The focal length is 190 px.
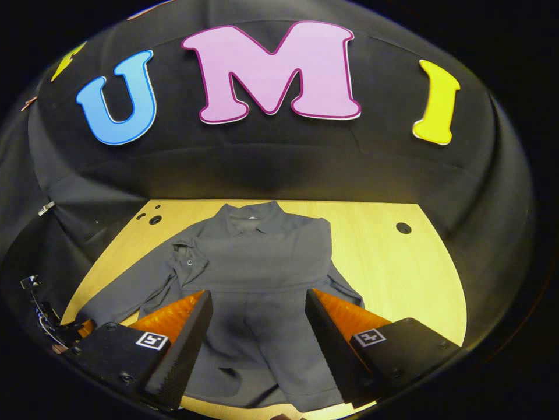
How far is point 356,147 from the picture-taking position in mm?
434

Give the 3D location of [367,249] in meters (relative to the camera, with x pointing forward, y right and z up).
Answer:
(0.438, 0.231, -0.114)

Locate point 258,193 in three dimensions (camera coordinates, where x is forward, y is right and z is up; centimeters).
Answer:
(61.2, -6.9, 6.3)

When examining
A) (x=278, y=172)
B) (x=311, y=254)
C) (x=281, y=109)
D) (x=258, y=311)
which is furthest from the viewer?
(x=278, y=172)

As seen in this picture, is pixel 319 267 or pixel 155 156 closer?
pixel 319 267

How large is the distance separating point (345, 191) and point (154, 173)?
640 millimetres

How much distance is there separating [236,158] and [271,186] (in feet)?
0.501

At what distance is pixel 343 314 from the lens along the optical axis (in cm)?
9.8

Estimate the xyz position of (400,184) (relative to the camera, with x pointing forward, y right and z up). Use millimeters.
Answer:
(532, 413, 98)

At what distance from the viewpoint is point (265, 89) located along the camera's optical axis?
1.025 feet

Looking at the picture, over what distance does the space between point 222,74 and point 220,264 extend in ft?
1.605

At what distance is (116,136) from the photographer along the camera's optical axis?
0.353m

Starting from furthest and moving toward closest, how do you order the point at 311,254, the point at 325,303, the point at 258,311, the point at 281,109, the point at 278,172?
the point at 278,172
the point at 311,254
the point at 281,109
the point at 258,311
the point at 325,303

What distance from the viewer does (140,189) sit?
1.942ft

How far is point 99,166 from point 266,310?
793 millimetres

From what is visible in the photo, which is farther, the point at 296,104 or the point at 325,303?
the point at 296,104

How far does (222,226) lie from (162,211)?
0.315 metres

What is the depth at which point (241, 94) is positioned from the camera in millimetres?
322

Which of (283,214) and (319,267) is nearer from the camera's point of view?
(319,267)

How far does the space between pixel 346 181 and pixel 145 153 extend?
0.625 meters

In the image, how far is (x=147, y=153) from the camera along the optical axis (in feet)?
1.427

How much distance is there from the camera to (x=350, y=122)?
0.373 m

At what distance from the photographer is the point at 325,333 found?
89mm
